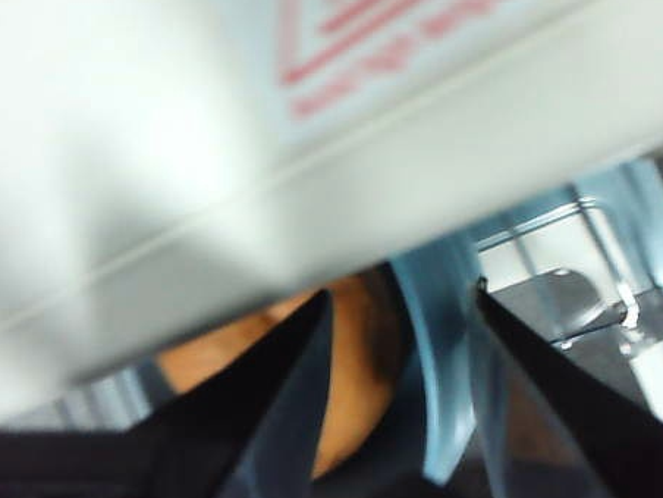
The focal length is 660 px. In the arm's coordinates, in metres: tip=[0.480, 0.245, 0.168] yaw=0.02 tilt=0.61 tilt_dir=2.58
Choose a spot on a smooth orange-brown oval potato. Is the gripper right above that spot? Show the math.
Smooth orange-brown oval potato: at (368, 329)
Going straight down, the gripper lands at: (476, 276)
Error right in the picture ≈ -0.012 m
Error up in the picture ≈ -0.009 m
Picture right, in the arm's axes = (cos(yaw), sin(yaw)) = (cos(0.02), sin(0.02)) = (1.000, 0.020)
Picture up, in the arm's axes = (-sin(yaw), cos(yaw)) = (-0.020, 1.000)
Move = error right × picture right + error up × picture up = -0.012 × (1.000, 0.020) + (-0.009) × (-0.020, 1.000) = (-0.012, -0.009) m
New position = tip + move = (0.480, 0.245) + (-0.012, -0.009) = (0.468, 0.236) m
Distance to move = √((-0.012)² + (-0.009)²) = 0.015 m
Lined up (within 0.02 m)? 0.015 < 0.02, so yes
